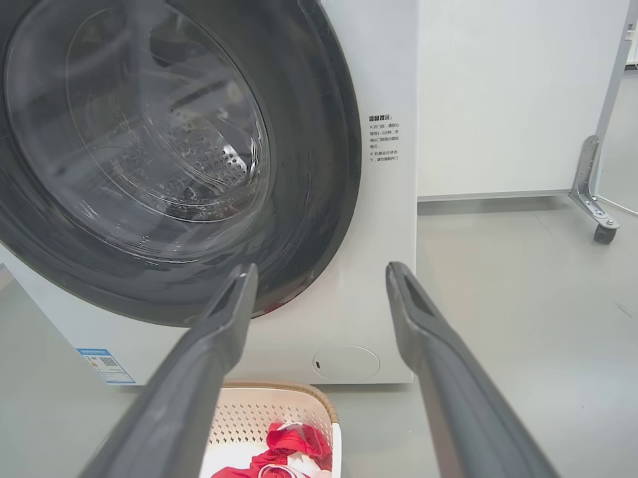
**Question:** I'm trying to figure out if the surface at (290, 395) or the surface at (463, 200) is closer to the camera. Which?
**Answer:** The surface at (290, 395)

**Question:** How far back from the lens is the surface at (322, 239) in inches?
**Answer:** About 16 inches

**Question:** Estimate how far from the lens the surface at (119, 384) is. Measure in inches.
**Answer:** About 26 inches

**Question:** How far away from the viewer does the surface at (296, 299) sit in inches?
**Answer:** About 19 inches

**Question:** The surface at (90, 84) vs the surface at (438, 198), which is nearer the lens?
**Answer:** The surface at (90, 84)

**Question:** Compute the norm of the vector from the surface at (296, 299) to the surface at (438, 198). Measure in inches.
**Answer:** About 30 inches

